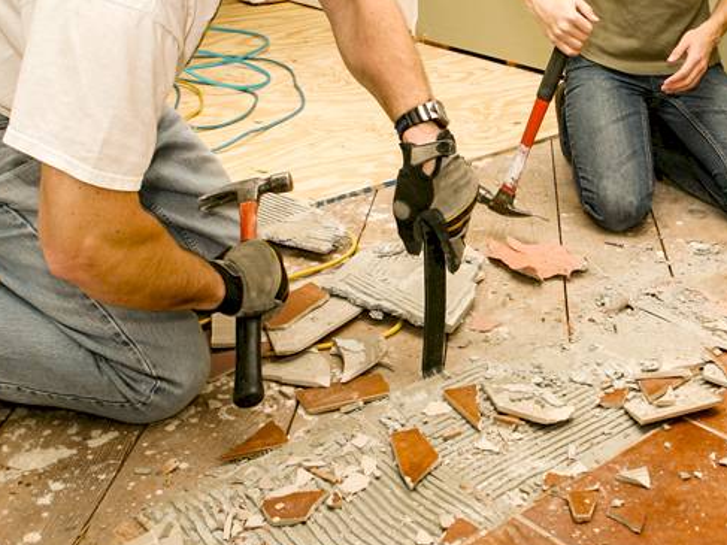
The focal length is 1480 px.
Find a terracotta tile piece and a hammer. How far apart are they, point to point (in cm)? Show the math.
Terracotta tile piece: at (344, 394), depth ~ 214.9 cm
Hammer: at (250, 323), depth ~ 203.9 cm
Difference across the image ~ 16.9 cm
Depth difference = 214.9 - 203.9 = 11.0 cm
Distance = sqrt(difference across the image**2 + depth difference**2) = sqrt(16.9**2 + 11.0**2) = 20.2 cm
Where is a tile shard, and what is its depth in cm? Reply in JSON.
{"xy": [403, 284], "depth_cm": 240.5}
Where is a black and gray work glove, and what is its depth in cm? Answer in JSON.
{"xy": [435, 197], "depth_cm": 210.0}
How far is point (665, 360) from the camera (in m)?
2.194
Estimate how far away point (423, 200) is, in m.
2.093
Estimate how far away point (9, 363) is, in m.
2.064
